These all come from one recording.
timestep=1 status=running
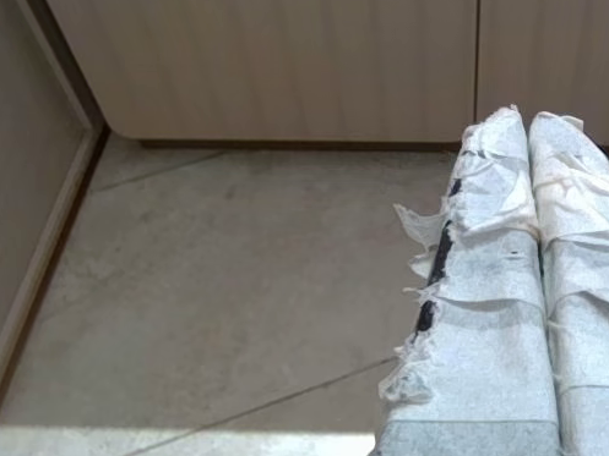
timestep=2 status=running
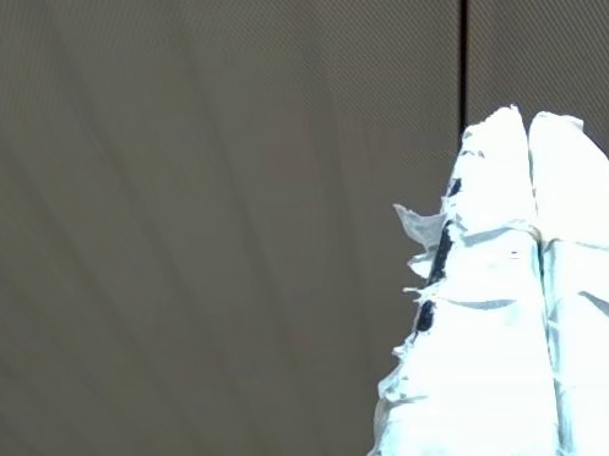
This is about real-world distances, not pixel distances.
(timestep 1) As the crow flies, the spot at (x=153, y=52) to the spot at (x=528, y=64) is 15.4 in.
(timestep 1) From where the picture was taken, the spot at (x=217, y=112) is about 36.7 in away.
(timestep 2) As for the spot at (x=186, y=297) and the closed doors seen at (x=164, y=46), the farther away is the spot at (x=186, y=297).
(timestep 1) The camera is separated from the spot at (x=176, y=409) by 32.3 in.
